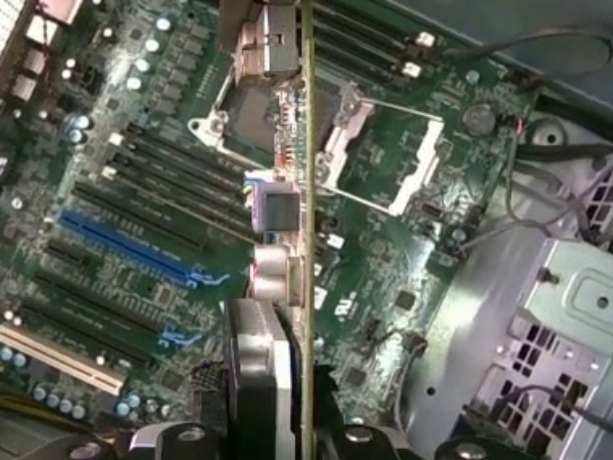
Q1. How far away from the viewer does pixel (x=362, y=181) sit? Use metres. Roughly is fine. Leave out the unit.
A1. 0.41

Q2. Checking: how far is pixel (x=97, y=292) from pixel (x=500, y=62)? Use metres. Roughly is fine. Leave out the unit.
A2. 0.30

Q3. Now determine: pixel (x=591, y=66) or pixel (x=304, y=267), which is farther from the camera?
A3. pixel (x=591, y=66)

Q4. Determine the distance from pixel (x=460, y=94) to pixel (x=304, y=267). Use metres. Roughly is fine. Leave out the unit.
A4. 0.31

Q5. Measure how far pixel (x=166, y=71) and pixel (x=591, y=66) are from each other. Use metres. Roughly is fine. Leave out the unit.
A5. 0.25

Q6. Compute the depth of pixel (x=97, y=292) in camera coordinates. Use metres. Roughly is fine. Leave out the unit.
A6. 0.40

